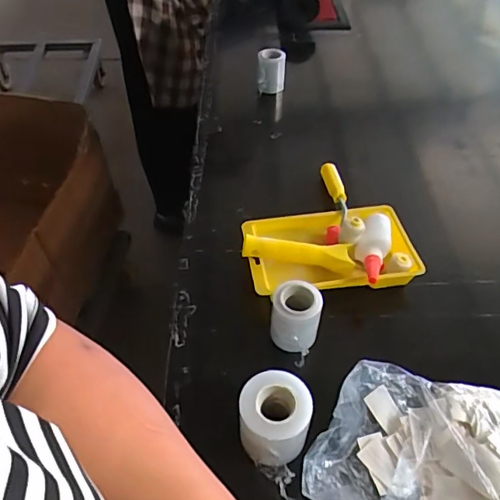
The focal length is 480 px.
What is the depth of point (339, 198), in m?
0.621
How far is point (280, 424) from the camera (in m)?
0.403
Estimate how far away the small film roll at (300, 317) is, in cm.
50.5
